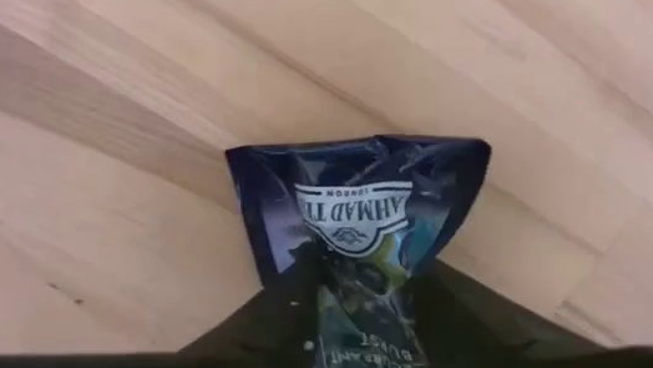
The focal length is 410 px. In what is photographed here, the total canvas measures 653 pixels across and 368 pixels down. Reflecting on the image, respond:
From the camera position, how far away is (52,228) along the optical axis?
0.330ft

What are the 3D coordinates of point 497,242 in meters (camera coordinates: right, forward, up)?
(0.044, 0.102, -0.015)

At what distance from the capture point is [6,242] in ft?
0.333

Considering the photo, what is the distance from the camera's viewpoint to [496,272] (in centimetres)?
10.4

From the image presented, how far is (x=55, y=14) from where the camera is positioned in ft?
0.290

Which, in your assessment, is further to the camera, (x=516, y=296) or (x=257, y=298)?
(x=516, y=296)

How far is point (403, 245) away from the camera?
0.088 meters

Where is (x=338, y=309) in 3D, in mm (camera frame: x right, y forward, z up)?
(3, 92, -29)

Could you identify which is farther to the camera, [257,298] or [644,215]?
[644,215]

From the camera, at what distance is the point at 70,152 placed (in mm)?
96

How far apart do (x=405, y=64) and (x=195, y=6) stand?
0.155 ft

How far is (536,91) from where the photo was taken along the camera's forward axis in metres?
0.092

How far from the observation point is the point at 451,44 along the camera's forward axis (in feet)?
0.295

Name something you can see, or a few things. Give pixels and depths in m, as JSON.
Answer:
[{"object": "dark blue tea packet", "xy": [360, 242], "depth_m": 0.088}]

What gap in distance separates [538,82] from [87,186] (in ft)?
0.358

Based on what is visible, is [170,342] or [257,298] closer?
[257,298]

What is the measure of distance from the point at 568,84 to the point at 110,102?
105 millimetres
